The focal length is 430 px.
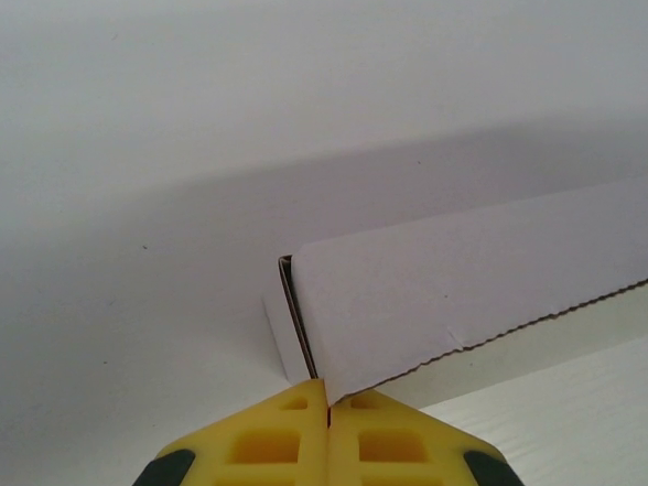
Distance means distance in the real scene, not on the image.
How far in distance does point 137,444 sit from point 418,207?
158 millimetres

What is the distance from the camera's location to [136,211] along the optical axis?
18.1 cm

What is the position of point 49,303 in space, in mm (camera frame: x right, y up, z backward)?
(-107, -24, -168)

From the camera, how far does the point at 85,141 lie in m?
0.182

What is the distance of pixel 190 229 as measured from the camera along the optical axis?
18.5 centimetres

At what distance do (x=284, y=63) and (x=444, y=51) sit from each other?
0.287 ft

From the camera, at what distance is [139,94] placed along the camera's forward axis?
0.191 metres

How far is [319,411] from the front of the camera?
0.252 ft

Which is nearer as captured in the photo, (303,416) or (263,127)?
(303,416)

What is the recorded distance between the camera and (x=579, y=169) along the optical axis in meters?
0.235

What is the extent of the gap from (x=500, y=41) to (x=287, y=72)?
12.5cm

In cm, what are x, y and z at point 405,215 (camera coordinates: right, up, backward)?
(3.9, 1.3, -20.8)

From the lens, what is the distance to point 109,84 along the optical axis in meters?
0.189

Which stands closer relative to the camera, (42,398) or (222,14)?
(42,398)

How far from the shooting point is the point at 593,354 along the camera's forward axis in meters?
0.216

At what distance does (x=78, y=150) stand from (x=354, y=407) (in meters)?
0.163

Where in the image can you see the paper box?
(476, 290)

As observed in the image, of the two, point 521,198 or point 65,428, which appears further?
point 521,198
